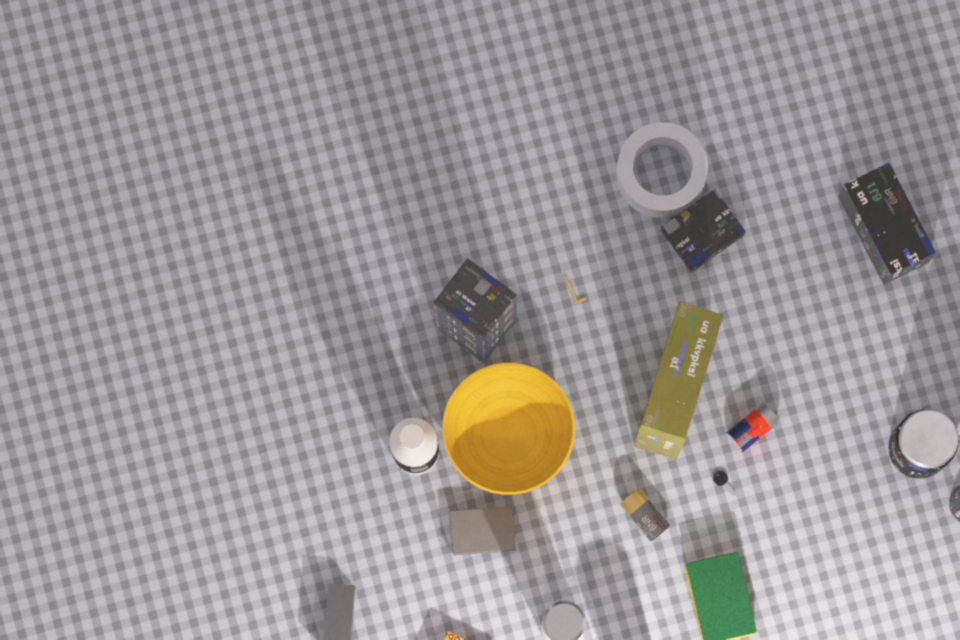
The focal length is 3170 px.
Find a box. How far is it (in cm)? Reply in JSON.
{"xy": [886, 223], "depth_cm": 395.9}
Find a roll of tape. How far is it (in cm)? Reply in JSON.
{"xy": [670, 139], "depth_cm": 401.9}
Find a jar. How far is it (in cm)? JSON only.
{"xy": [923, 443], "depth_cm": 388.6}
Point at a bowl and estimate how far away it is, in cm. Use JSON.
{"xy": [508, 428], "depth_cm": 399.8}
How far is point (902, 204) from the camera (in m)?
3.963
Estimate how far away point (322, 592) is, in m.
3.971
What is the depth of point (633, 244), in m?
4.038
